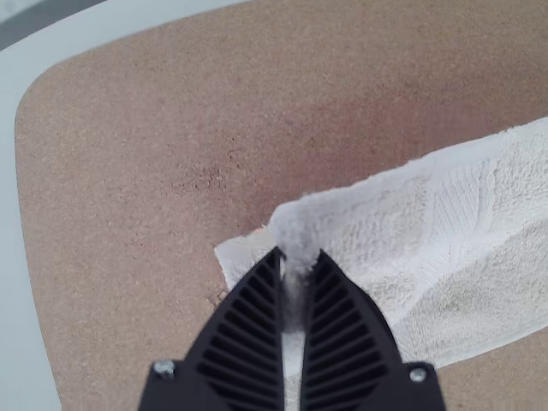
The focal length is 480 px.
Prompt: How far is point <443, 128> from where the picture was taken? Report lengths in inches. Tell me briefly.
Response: Close to 10.6 inches.

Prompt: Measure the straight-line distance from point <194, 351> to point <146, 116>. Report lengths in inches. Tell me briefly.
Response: roughly 8.4 inches

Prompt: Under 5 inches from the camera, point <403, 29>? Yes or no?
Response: no

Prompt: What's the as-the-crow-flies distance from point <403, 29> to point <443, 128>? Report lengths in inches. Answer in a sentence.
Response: It's about 2.9 inches.

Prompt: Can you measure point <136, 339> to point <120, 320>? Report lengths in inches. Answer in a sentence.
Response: They're about 0.6 inches apart.

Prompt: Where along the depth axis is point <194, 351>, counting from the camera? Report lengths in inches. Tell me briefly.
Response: Depth: 3.4 inches.

